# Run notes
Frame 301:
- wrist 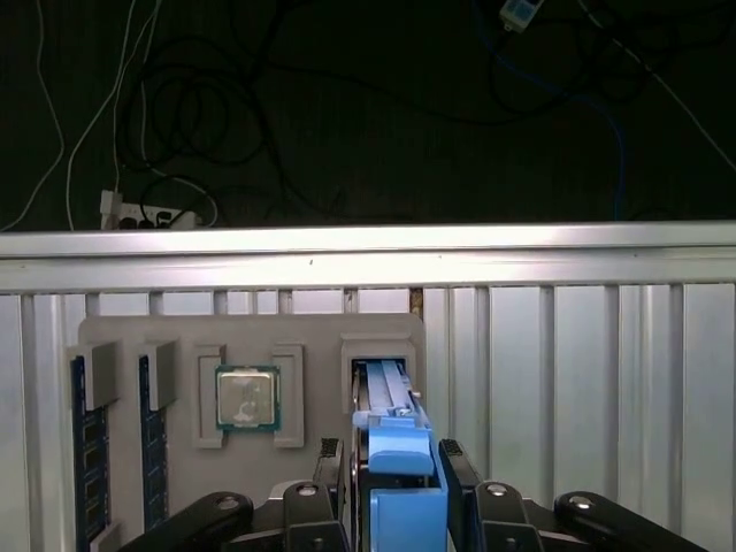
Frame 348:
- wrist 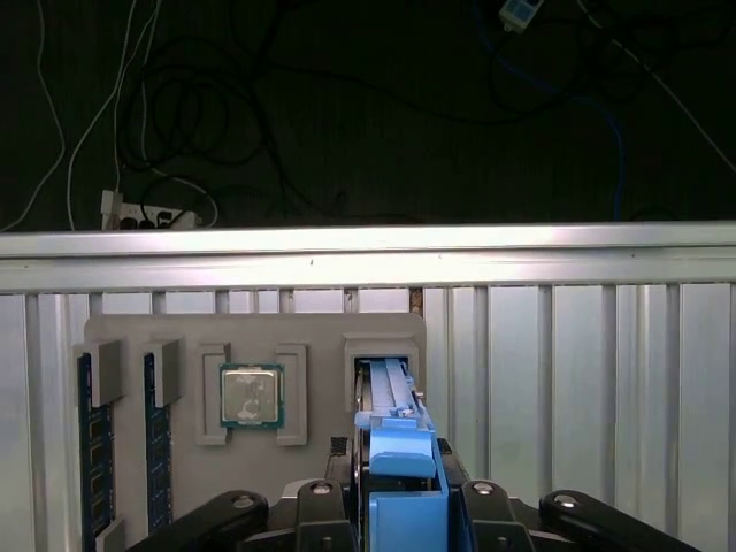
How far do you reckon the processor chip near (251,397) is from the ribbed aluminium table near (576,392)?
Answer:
~19.9 centimeters.
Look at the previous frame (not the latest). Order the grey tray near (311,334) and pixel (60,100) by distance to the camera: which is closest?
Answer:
The grey tray near (311,334).
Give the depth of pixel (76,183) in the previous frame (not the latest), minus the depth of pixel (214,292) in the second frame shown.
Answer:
83.7 centimeters.
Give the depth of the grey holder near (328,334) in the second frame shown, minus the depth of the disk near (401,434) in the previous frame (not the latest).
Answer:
14.6 centimeters.
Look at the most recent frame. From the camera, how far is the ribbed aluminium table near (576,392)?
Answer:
~28.3 centimeters.
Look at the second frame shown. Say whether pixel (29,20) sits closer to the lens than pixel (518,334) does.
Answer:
No.
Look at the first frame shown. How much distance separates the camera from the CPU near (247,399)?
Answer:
~25.8 centimeters.
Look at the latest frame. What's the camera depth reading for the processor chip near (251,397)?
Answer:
~26.2 centimeters.
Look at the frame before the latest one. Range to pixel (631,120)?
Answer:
~110.8 centimeters.
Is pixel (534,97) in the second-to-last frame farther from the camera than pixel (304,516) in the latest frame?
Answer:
Yes.
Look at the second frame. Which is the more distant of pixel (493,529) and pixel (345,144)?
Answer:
Pixel (345,144).
